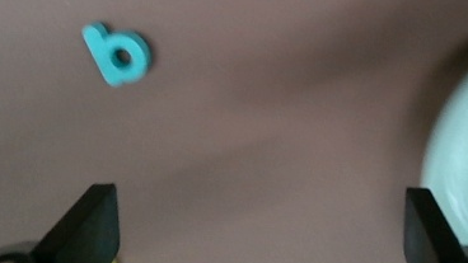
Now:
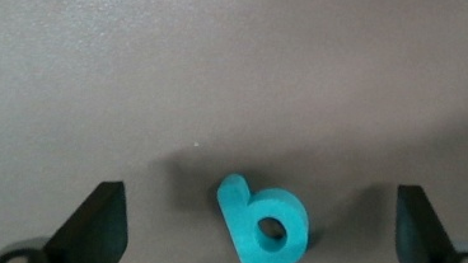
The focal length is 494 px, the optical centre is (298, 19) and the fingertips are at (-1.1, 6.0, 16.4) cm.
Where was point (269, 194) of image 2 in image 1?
[118, 32]
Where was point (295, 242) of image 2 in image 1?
[139, 64]
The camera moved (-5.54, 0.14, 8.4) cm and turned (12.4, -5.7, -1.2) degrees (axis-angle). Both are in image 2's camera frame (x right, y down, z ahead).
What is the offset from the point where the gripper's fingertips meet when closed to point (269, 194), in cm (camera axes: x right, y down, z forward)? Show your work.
Same point in image 1: (118, 32)
Lens distortion: small
Corrected for the turn = (118, 32) rotated by (-12.4, 5.7, 1.2) degrees = (166, 136)
Shift in x = 166 - 269 = -103 px
Pixels from centre = 166 - 298 = -132 px
Depth = (focal length × move right - pixels from centre × move ahead) / shift = (494 × (-5.54) - (-132) × 8.4) / (-103) = (-2736.76 - (-1108.8)) / (-103) = -1627.96 / (-103) = 15.8 cm
Right of the camera = (x - centre x) × depth / focal length = (269 - 298) × 15.8 / 494 = -0.9 cm
Down from the camera = (y - centre y) × depth / focal length = (194 - 19) × 15.8 / 494 = 5.6 cm
From the fingertips = (right, down, depth) - fingertips = (-0.9, 5.6, 15.8) - (-1.1, 6.0, 16.4) = (0.2, -0.4, -0.6) cm
Would closing now pinch that exact spot? yes
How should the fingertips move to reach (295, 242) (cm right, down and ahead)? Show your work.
Same point in image 1: (139, 64)
Lens distortion: small
Corrected for the turn = (139, 64) rotated by (-12.4, 5.7, 1.2) degrees = (184, 170)
Shift in x = 184 - 295 = -111 px
Pixels from centre = 184 - 298 = -114 px
Depth = (focal length × move right - pixels from centre × move ahead) / shift = (494 × (-5.54) - (-114) × 8.4) / (-111) = (-2736.76 - (-957.6)) / (-111) = -1779.16 / (-111) = 16.0 cm
Right of the camera = (x - centre x) × depth / focal length = (295 - 298) × 16.0 / 494 = -0.1 cm
Down from the camera = (y - centre y) × depth / focal length = (242 - 19) × 16.0 / 494 = 7.2 cm
From the fingertips = (right, down, depth) - fingertips = (-0.1, 7.2, 16.0) - (-1.1, 6.0, 16.4) = (1.0, 1.2, -0.4) cm
Would closing now pinch that exact spot? maybe
